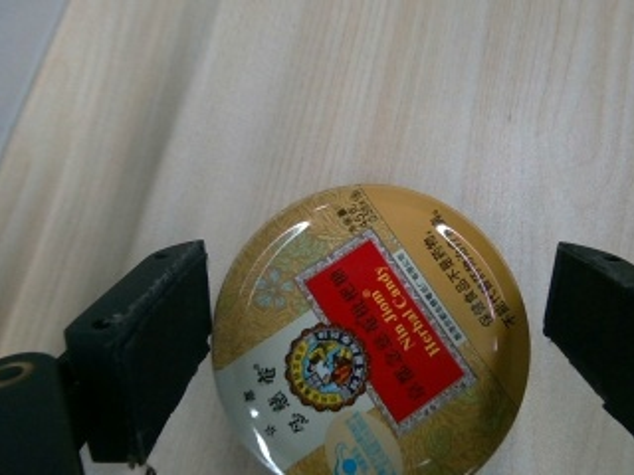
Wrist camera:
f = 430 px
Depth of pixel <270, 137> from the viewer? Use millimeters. ~129 millimeters
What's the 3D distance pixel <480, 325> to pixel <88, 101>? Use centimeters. ~12.8 centimeters
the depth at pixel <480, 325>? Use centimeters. ~9.4 centimeters
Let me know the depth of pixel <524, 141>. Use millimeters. ~126 millimeters
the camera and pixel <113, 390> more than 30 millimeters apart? yes
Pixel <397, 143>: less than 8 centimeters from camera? no
